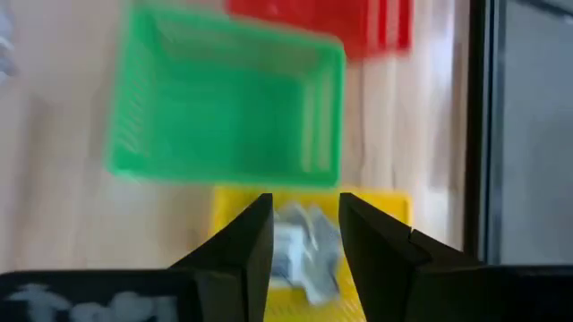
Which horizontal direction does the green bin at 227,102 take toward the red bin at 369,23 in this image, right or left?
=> right
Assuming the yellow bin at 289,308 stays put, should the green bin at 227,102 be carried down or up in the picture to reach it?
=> down
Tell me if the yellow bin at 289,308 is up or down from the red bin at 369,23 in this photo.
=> down
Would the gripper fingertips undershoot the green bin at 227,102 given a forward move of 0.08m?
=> yes
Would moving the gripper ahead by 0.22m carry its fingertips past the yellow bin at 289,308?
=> yes
